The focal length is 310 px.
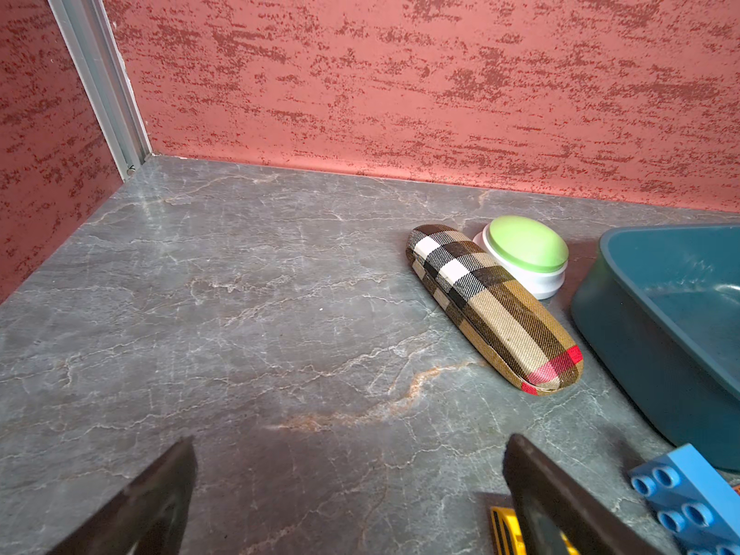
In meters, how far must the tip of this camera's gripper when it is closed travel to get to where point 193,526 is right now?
0.116

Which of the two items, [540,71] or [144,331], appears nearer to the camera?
[144,331]

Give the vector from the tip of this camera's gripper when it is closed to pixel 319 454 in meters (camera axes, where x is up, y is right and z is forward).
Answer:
(-0.046, -0.023, 0.085)

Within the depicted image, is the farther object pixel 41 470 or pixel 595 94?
pixel 595 94

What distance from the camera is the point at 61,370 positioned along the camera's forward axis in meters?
0.188

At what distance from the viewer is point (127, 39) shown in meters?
0.334

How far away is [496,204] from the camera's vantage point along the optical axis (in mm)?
407

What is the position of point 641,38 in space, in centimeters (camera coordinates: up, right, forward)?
(24.0, 29.0, 35.3)

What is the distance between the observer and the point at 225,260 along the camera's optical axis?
0.902 feet

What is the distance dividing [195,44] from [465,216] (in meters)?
0.360

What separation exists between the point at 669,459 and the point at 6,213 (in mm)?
516

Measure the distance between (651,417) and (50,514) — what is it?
13.67 inches

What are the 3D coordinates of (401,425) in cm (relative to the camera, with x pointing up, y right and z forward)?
(-8.7, 1.9, 19.8)

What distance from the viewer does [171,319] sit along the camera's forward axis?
0.226 metres

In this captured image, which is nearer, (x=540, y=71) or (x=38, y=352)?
(x=38, y=352)

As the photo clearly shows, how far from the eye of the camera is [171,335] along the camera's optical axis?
217 mm

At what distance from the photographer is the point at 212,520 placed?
151 mm

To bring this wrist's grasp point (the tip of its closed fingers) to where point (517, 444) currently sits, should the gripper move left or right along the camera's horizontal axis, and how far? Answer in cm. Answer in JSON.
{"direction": "right", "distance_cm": 4.8}

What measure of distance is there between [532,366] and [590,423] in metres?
0.057

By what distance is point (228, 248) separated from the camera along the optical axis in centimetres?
28.7

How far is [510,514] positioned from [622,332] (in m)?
0.139

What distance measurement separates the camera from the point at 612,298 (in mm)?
230

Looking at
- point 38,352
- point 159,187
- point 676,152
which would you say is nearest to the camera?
point 38,352

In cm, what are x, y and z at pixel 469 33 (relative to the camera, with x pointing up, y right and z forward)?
(24.7, 10.6, 34.3)

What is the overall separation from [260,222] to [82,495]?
23.5 centimetres

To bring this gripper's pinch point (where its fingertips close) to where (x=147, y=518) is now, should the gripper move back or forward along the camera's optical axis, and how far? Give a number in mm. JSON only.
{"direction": "back", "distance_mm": 25}

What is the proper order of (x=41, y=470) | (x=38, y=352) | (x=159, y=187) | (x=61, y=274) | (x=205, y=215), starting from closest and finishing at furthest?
(x=41, y=470)
(x=38, y=352)
(x=61, y=274)
(x=205, y=215)
(x=159, y=187)
